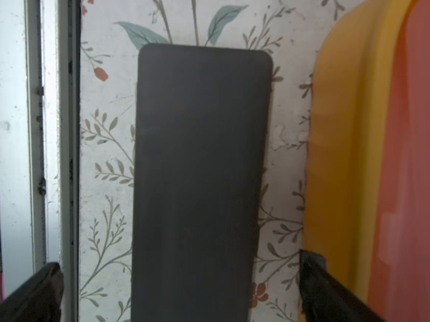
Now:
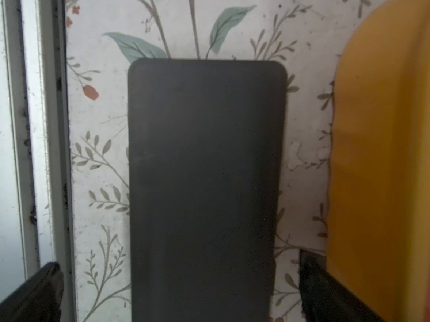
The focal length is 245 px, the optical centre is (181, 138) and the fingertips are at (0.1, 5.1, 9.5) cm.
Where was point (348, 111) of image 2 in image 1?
[323, 99]
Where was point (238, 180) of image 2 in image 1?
[229, 153]
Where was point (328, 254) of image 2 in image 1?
[304, 225]
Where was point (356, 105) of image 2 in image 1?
[329, 94]
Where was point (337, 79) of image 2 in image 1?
[315, 71]
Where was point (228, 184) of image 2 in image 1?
[220, 156]
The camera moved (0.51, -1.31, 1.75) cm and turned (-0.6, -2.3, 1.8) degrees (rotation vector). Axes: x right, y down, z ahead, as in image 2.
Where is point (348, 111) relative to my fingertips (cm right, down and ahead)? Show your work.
Same point in image 1: (323, 99)
Lens distortion: small
Corrected for the turn = (323, 99) rotated by (0.6, 2.3, -1.8) degrees = (335, 91)
Disparity in y = 91 - 111 = -20 px
Pixels from centre = 91 - 138 = -47 px
Depth = (focal length * move down - pixels from centre * move ahead) / disparity = (245 * (-1.31) - (-47) * 1.75) / (-20) = (-320.95 - (-82.25)) / (-20) = -238.7 / (-20) = 11.9 cm
Right of the camera = (x - centre x) * depth / focal length = (348 - 181) * 11.9 / 245 = 8.1 cm
Down from the camera = (y - centre y) * depth / focal length = (111 - 138) * 11.9 / 245 = -1.3 cm
From the fingertips = (right, down, depth) - fingertips = (8.1, -1.3, 11.9) - (0.1, 5.1, 9.5) = (8.0, -6.4, 2.4) cm
Would closing now pinch that exact spot? no
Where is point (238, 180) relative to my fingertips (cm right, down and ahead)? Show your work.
Same point in image 1: (229, 153)
Lens distortion: small
Corrected for the turn = (229, 153) rotated by (0.6, 2.3, -1.8) degrees = (240, 149)
Disparity in y = 149 - 180 = -31 px
Pixels from centre = 149 - 138 = 11 px
Depth = (focal length * move down - pixels from centre * move ahead) / disparity = (245 * (-1.31) - 11 * 1.75) / (-31) = (-320.95 - 19.25) / (-31) = -340.2 / (-31) = 11.0 cm
Right of the camera = (x - centre x) * depth / focal length = (238 - 181) * 11.0 / 245 = 2.6 cm
Down from the camera = (y - centre y) * depth / focal length = (180 - 138) * 11.0 / 245 = 1.9 cm
From the fingertips = (right, down, depth) - fingertips = (2.6, 1.9, 11.0) - (0.1, 5.1, 9.5) = (2.5, -3.2, 1.5) cm
Would closing now pinch that exact spot? no
